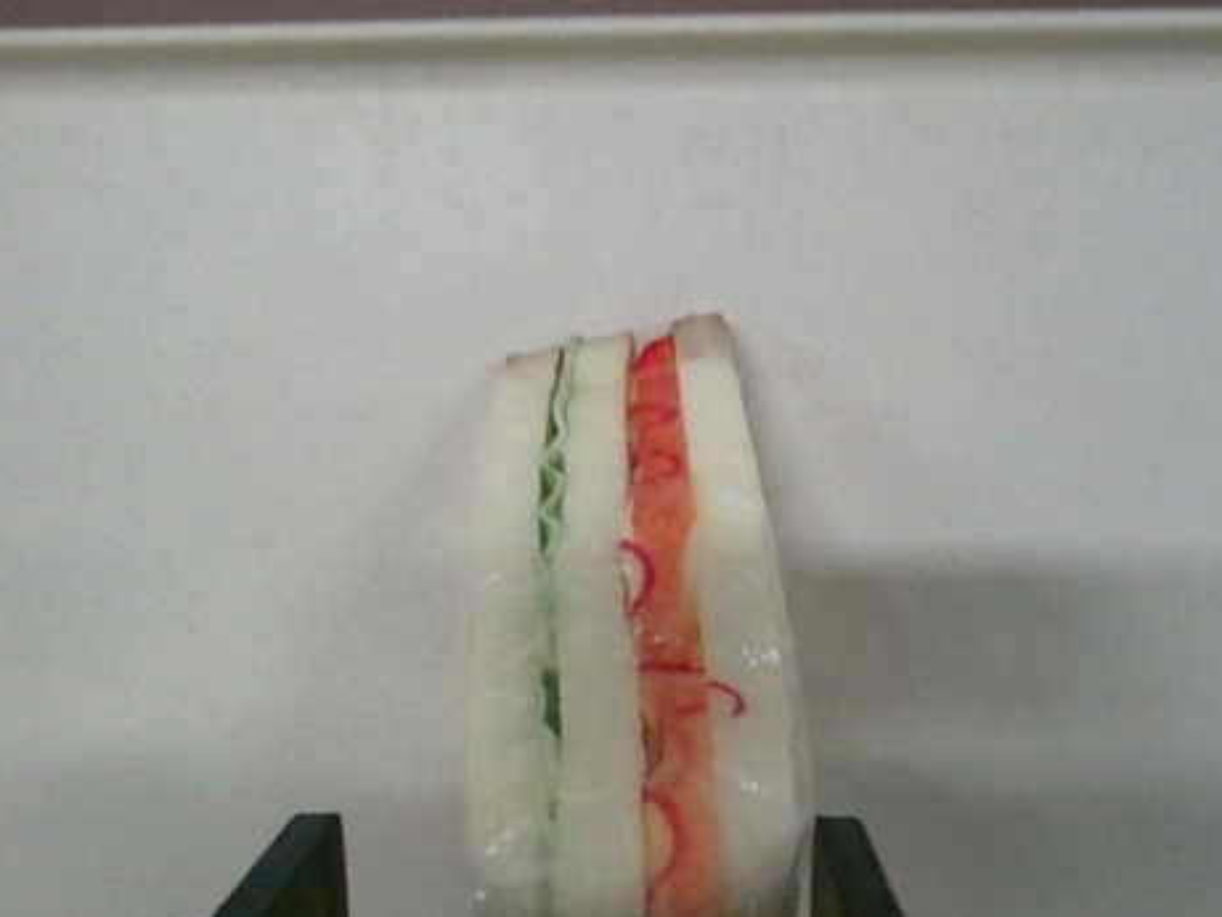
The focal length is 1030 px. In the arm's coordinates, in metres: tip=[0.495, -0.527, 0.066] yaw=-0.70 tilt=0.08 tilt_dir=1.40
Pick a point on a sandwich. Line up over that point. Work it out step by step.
Sandwich: at (634, 722)
Where the gripper would land: (585, 849)
Error right in the picture ≈ 0.009 m
Error up in the picture ≈ 0.022 m
Picture right, in the arm's axes = (cos(yaw), sin(yaw)) = (cos(-0.70), sin(-0.70)) = (0.765, -0.644)
Picture up, in the arm's axes = (-sin(yaw), cos(yaw)) = (0.644, 0.765)
Move = error right * picture right + error up * picture up = 0.009 * (0.765, -0.644) + 0.022 * (0.644, 0.765) = (0.021, 0.011) m
Goal = tip + move = (0.495, -0.527) + (0.021, 0.011) = (0.516, -0.516) m
Distance to move = sqrt(0.021^2 + 0.011^2) = 0.024 m
Lined up before moving (within 0.02 m)? 0.024 >= 0.02, so no
